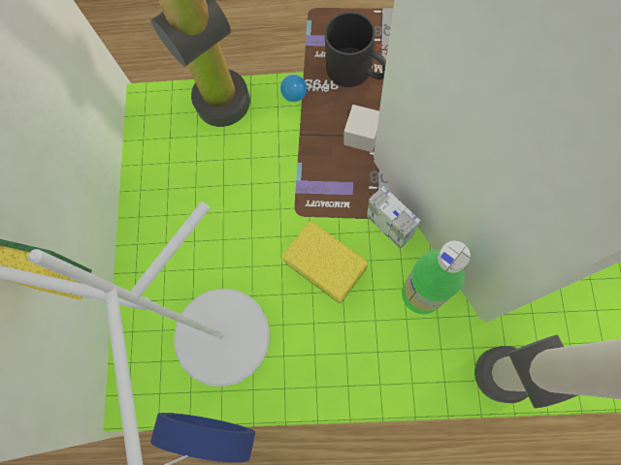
From the box near column 392, row 217 to the sponge near column 325, row 262 it is 11.3 cm.
In this image, the depth of the ball near column 293, row 88 is roughly 82.4 cm.
The distance separating the spot at pixel column 343, row 68 and the spot at pixel column 417, row 157 is roughly 25.0 cm.
Relative to the camera, the sponge near column 325, row 262 sits at a depth of 74.4 cm.
